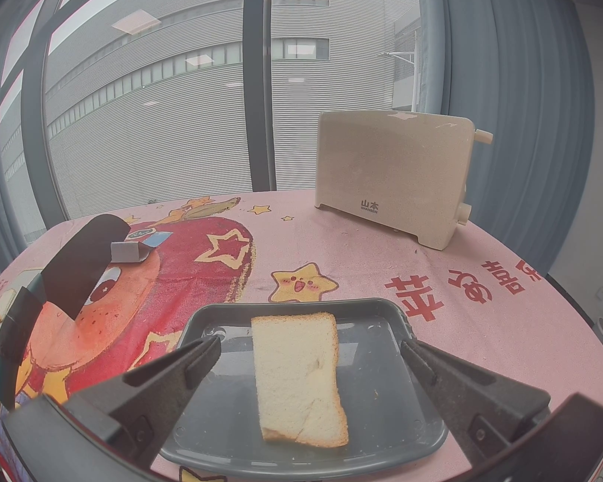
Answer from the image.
Prompt: Now determine: pixel (176, 311) or pixel (328, 103), which is farther from the camera?
Response: pixel (328, 103)

Prompt: Now determine: pixel (247, 239) or pixel (340, 92), which is farther from the camera?
Response: pixel (340, 92)

Prompt: Now determine: pixel (429, 85) or pixel (406, 192), which is farther from the camera?
Response: pixel (429, 85)

Prompt: Given 1 meter, is pixel (319, 66) nearer the camera than that? Write 1 for yes and 0 for no.
Response: 1

Prompt: how far is pixel (328, 103) from pixel (176, 311) in real life
(Unit: meters) No need to be exact.
Response: roughly 0.75 meters

